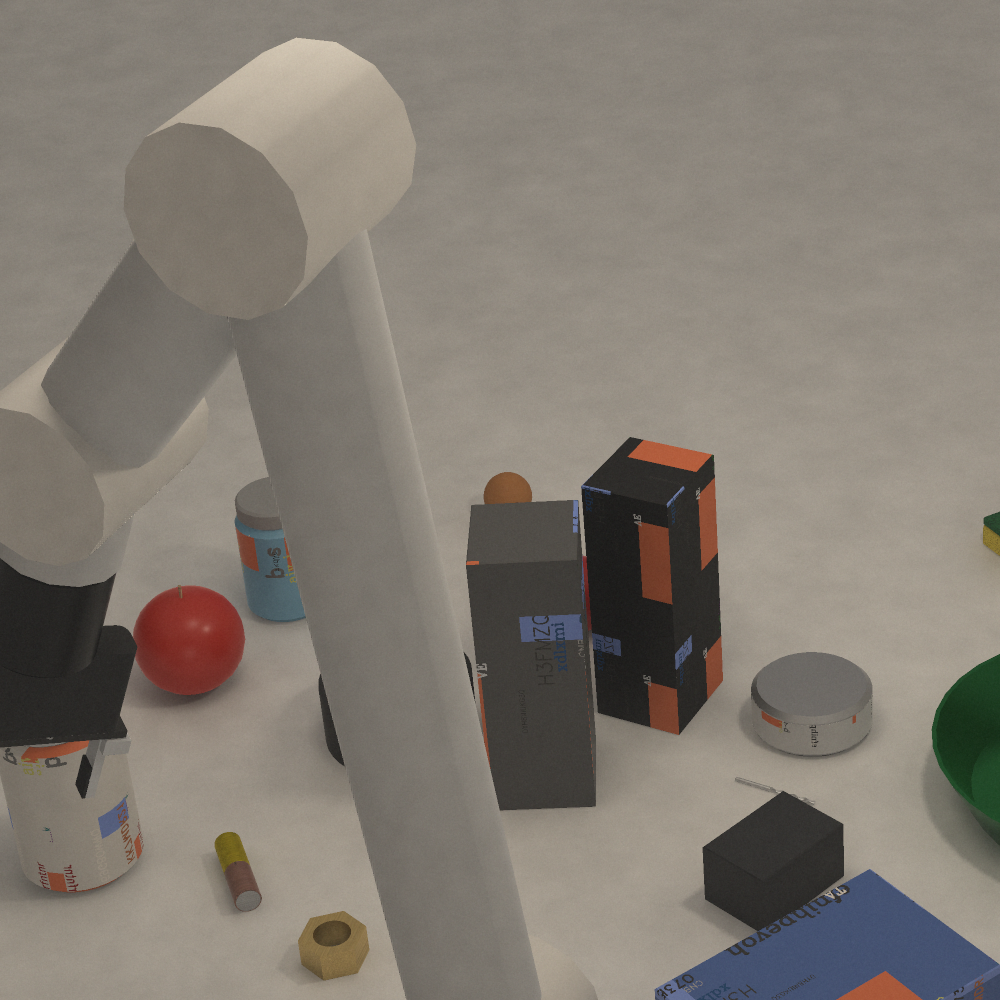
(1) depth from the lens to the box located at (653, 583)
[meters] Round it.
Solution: 1.7 m
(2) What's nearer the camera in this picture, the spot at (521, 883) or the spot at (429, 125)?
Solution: the spot at (521, 883)
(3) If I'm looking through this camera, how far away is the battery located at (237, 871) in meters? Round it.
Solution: 1.6 m
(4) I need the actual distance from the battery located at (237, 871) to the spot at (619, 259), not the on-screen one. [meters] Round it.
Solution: 1.0 m
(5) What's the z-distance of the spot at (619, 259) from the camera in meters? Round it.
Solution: 2.4 m
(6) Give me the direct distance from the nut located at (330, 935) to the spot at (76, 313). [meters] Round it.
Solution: 1.0 m
